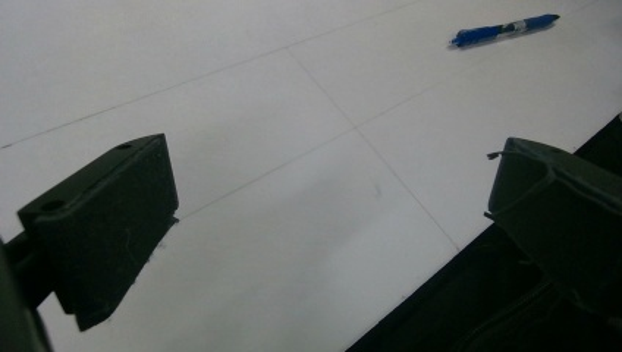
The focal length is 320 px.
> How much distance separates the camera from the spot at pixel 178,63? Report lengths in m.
I'd estimate 0.234 m.
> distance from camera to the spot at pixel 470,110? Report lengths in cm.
About 25.8 cm from the camera.
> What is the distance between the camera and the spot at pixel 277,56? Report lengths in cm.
The camera is 25.3 cm from the spot at pixel 277,56.
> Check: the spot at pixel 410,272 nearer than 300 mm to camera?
Yes
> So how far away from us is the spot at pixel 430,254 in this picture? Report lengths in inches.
It's 7.7 in away.
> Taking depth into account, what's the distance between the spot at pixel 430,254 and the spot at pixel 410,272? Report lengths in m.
That's roughly 0.019 m.
